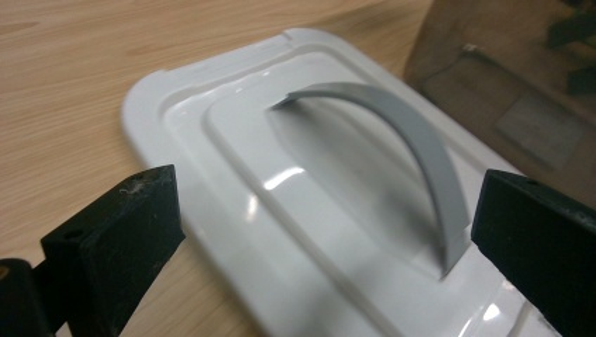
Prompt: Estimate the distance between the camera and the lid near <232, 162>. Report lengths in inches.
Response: 6.5 inches

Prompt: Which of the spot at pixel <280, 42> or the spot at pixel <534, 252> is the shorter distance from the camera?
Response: the spot at pixel <534, 252>

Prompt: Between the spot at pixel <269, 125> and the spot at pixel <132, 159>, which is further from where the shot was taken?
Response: the spot at pixel <269, 125>

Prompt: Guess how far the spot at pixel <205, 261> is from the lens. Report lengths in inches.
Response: 5.2 inches

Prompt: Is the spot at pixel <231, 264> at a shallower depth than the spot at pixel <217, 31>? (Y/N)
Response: Y

